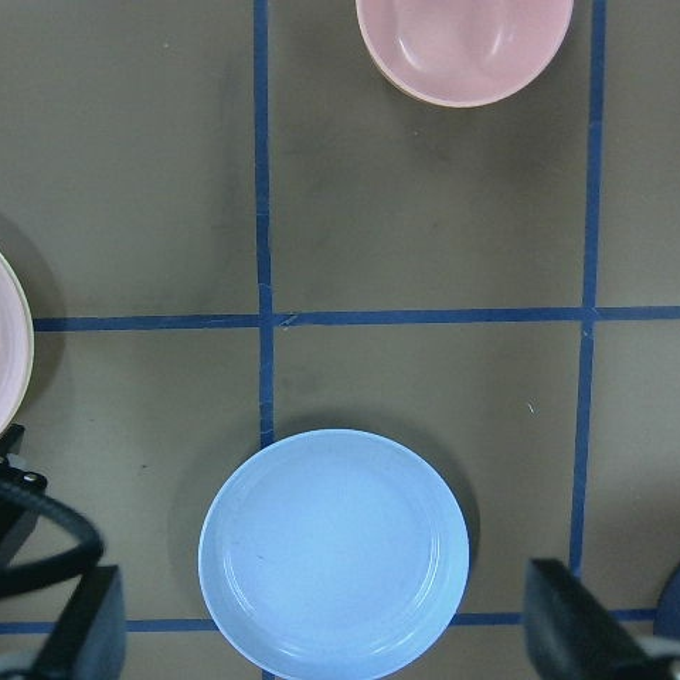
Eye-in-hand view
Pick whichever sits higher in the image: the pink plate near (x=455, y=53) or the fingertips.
The pink plate near (x=455, y=53)
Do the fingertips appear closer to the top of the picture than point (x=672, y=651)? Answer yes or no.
Yes
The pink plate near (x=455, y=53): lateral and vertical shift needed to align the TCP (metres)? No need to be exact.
0.12 meters to the right, 0.23 meters up
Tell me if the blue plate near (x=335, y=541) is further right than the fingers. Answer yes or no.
Yes
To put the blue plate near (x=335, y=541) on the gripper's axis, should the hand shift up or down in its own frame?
Down
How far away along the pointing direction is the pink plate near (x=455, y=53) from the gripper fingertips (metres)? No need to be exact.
Approximately 0.32 meters
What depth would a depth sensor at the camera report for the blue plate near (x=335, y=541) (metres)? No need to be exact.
Approximately 0.51 meters
